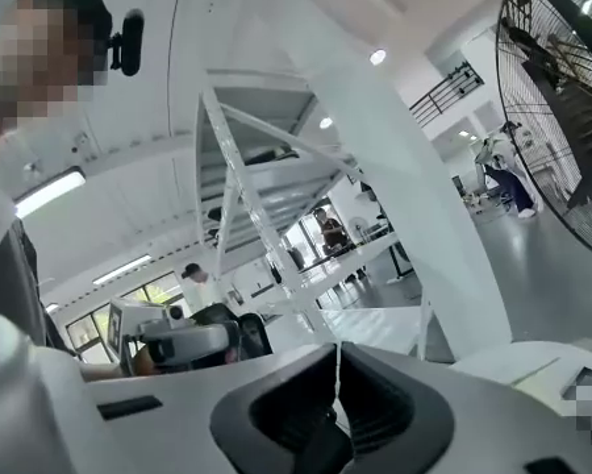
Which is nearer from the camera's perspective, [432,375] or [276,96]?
[432,375]

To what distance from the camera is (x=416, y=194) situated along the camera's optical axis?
578 mm

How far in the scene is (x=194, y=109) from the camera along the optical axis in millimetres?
1743

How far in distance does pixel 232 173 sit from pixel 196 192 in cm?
85.6

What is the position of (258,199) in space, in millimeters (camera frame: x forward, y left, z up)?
(554, 104, 103)

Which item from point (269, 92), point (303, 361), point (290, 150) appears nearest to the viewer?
point (303, 361)

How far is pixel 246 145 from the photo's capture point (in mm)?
1099

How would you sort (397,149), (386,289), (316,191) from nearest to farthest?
1. (397,149)
2. (316,191)
3. (386,289)

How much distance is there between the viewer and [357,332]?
0.988 metres

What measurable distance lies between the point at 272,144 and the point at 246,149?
0.168m

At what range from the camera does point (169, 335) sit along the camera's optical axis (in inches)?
6.61

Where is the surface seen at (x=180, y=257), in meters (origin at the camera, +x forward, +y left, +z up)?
(4.637, 2.777, -0.462)

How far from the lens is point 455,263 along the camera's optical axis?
20.70 inches

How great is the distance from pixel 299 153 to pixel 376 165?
46.8 cm

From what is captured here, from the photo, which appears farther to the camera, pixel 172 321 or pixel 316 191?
pixel 316 191

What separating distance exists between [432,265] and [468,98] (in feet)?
19.081

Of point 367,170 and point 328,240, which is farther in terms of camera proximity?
point 328,240

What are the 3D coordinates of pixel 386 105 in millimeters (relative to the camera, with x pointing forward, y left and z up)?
(575, -292, 467)

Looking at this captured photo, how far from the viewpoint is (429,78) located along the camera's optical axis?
12.443 feet

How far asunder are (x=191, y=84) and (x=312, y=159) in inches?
63.25

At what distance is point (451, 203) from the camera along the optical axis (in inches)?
21.83

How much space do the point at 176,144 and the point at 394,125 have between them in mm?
2131

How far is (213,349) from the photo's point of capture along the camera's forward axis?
0.167 meters
